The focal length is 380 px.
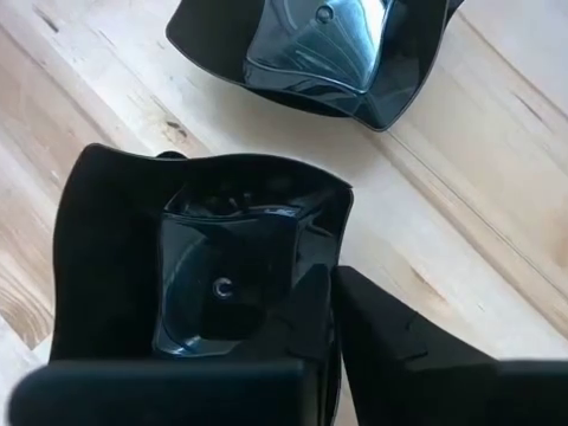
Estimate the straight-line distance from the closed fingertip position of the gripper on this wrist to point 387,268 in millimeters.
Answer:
58

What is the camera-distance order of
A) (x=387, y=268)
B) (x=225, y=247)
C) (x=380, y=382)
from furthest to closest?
1. (x=387, y=268)
2. (x=225, y=247)
3. (x=380, y=382)

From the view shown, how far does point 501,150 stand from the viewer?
16.5 cm

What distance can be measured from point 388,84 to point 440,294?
0.09m

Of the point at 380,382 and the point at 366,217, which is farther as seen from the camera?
the point at 366,217

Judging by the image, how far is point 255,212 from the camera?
13.1 centimetres

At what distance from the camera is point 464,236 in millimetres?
160

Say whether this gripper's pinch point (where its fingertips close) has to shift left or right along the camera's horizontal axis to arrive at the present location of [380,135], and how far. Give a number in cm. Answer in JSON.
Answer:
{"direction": "right", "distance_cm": 2.8}

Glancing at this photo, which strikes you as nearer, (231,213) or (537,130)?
(231,213)

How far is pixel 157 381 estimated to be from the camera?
3.6cm

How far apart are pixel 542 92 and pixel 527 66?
1.4cm

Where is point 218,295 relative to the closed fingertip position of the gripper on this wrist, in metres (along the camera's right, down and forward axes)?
(-0.036, 0.008, 0.021)

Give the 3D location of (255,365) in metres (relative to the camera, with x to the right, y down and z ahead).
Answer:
(-0.003, 0.014, 0.035)

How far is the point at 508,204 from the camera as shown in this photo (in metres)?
0.16

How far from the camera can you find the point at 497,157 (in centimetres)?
16.5

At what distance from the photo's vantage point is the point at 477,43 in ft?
0.57

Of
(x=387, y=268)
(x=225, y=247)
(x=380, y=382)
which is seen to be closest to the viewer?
(x=380, y=382)

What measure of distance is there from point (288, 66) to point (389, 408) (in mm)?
121

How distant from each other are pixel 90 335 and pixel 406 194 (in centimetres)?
13.1

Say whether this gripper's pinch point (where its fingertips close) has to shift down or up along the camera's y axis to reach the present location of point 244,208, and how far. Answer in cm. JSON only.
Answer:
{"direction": "up", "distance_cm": 2.0}

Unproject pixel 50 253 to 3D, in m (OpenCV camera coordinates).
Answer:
(-0.096, 0.017, 0.160)

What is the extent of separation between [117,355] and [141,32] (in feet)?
0.45

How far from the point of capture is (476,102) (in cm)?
16.9

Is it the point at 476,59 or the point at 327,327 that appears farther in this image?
the point at 476,59

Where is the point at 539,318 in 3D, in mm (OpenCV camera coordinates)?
(106, 44, 155)

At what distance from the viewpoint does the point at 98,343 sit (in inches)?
5.06

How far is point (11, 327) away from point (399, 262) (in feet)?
0.52
